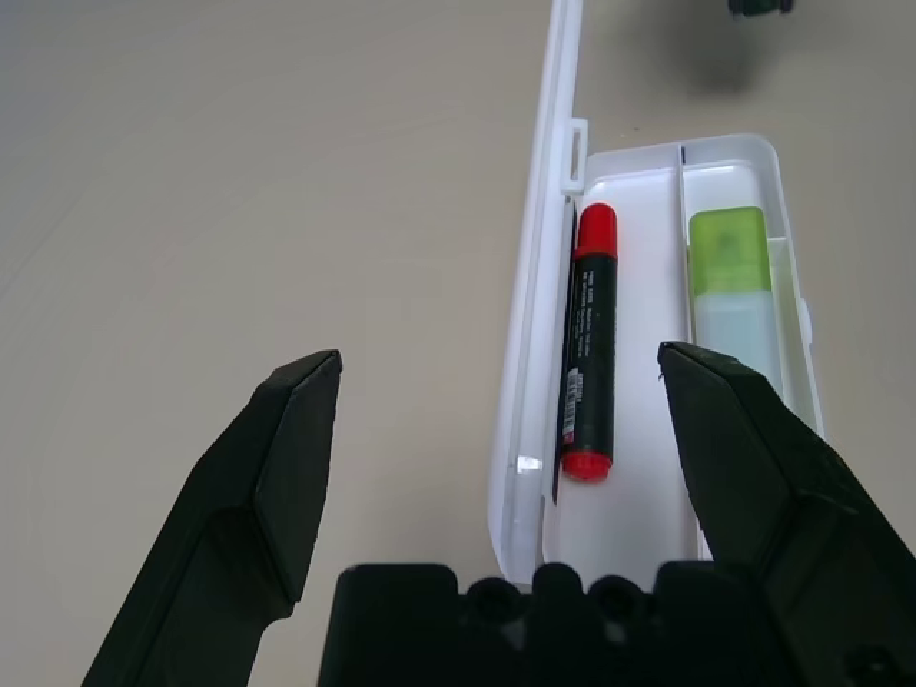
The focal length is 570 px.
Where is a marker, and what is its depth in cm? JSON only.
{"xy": [587, 437], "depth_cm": 19.7}
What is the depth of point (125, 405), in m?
0.29
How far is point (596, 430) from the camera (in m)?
0.20
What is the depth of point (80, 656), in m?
0.23
